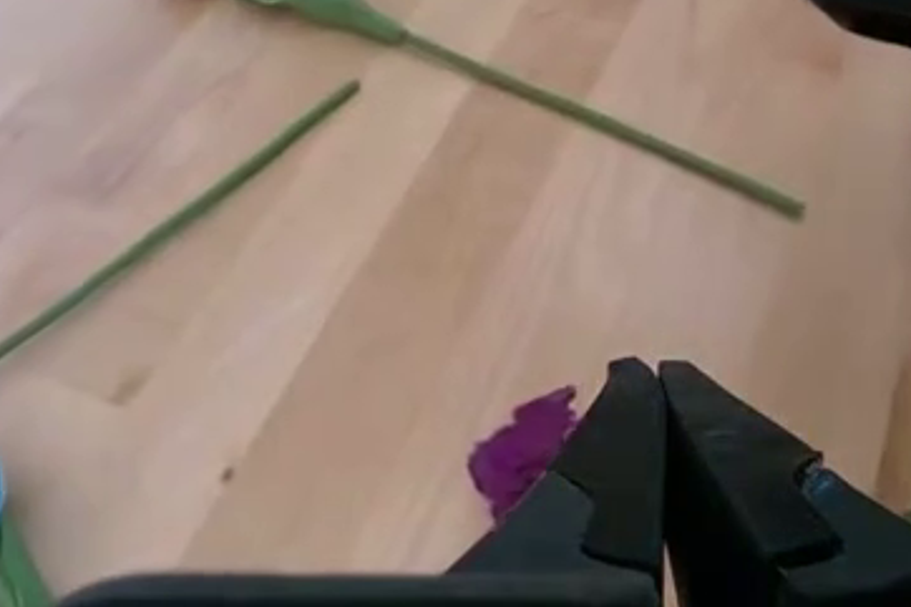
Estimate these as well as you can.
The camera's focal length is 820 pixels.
Input: If the image is revealed gradually from the bottom up, which of the stem at pixel (446, 56) or the purple flower at pixel (512, 457) appears first?
A) the stem
B) the purple flower
Output: B
Input: A caption banner slides in from one edge of the photo. From which edge, bottom or top, must it come to cover the purple flower at pixel (512, 457) before the stem at pixel (446, 56)?
A) top
B) bottom
Output: B
